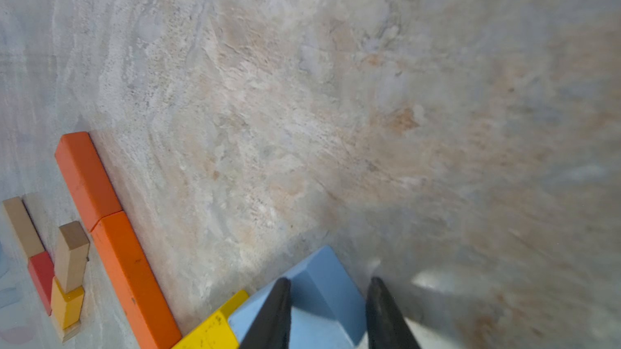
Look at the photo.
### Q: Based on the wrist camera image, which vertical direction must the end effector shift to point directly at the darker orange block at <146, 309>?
down

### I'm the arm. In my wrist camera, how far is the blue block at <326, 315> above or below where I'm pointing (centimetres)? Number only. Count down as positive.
0.3

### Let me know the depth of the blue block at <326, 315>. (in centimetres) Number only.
9.2

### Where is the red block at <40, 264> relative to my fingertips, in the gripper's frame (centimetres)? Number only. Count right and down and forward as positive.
(-32.7, 16.7, 14.9)

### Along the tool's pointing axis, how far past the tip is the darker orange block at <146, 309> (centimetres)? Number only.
4.6

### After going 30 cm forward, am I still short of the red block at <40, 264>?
no

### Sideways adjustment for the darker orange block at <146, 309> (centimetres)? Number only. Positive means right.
-11.8

